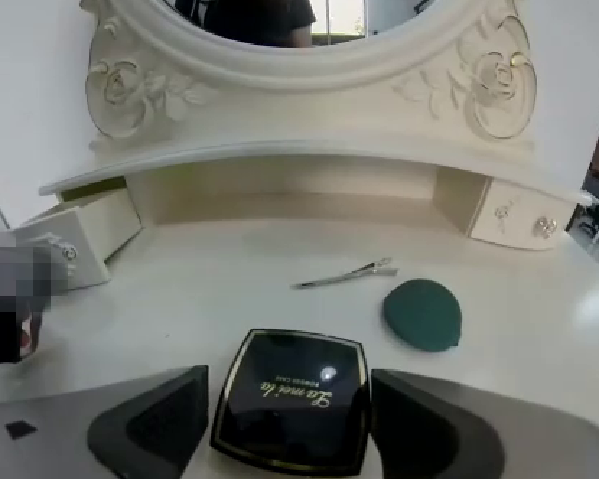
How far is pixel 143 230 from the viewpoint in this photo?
0.245 metres

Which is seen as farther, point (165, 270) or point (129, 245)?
point (129, 245)

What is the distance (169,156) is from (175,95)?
14.4 centimetres

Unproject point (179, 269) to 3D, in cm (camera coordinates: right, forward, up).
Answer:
(-10.9, 18.1, -2.6)

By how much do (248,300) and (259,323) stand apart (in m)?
0.022

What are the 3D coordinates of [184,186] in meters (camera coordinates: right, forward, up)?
(-0.175, 0.307, 0.083)

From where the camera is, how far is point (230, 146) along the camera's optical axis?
181 millimetres

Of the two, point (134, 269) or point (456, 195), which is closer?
point (134, 269)

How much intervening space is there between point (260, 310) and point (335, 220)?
14.6 centimetres

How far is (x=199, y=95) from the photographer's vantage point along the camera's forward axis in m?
0.249

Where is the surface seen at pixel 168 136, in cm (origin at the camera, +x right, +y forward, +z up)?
(-18.7, 27.5, 15.4)

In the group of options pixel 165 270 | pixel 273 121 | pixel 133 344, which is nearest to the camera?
pixel 133 344

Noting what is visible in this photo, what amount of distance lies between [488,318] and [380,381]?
124 millimetres

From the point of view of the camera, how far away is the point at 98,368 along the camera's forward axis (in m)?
0.096

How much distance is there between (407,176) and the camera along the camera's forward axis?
0.292 metres

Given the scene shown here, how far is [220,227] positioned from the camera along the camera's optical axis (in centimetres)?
24.2

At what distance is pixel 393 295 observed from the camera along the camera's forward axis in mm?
146

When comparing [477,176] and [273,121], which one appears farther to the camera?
[273,121]

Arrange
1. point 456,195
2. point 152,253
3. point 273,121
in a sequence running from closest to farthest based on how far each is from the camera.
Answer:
point 152,253 → point 456,195 → point 273,121

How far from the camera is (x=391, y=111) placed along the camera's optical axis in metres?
0.253

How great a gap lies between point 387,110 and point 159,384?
1.088 feet

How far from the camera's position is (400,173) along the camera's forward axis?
29.1 cm

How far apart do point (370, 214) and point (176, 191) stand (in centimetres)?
27.3
